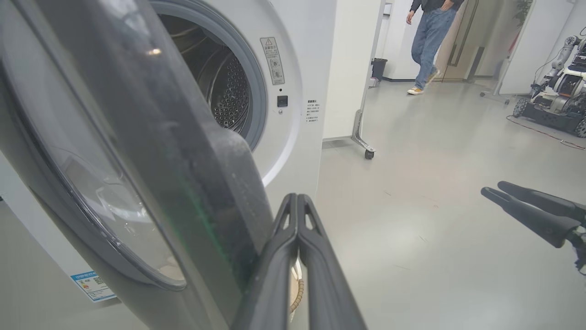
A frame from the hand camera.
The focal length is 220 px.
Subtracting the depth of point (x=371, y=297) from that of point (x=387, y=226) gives 0.253 m.
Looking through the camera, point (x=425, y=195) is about 1.110 m away.
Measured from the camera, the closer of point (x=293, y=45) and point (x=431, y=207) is point (x=293, y=45).
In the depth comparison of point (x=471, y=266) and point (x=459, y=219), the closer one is point (x=471, y=266).
